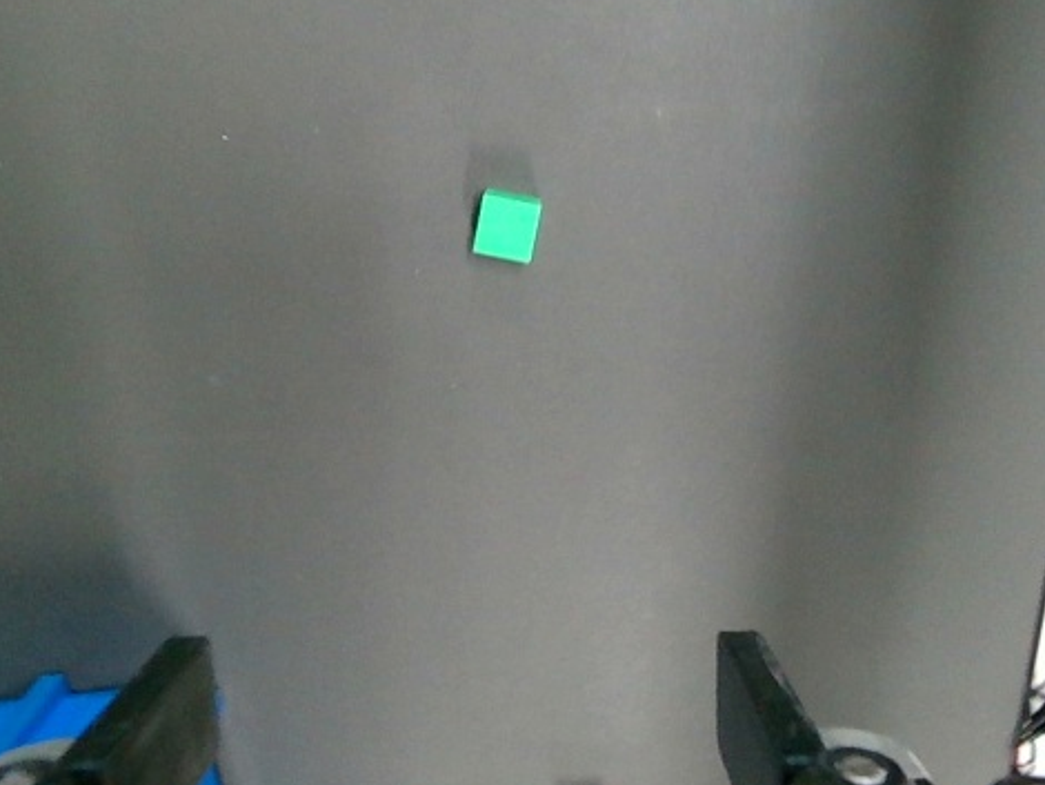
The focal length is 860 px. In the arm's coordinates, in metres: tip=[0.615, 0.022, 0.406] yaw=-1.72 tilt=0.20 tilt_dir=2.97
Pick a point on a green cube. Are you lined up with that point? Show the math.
Green cube: at (508, 221)
Going straight down, the gripper lands at: (507, 283)
Error right in the image: about 0.002 m
Error up in the image: about 0.044 m
Image right, in the arm's axes = (cos(yaw), sin(yaw)) = (cos(-1.72), sin(-1.72)) = (-0.149, -0.989)
Image up, in the arm's axes = (-sin(yaw), cos(yaw)) = (0.989, -0.149)
Move = error right * image right + error up * image up = 0.002 * (-0.149, -0.989) + 0.044 * (0.989, -0.149) = (0.043, -0.009) m
New position = tip + move = (0.615, 0.022) + (0.043, -0.009) = (0.658, 0.013) m
Length of the move = sqrt(0.043^2 + (-0.009)^2) = 0.044 m
Lined up (within 0.02 m)? 0.044 >= 0.02, so no
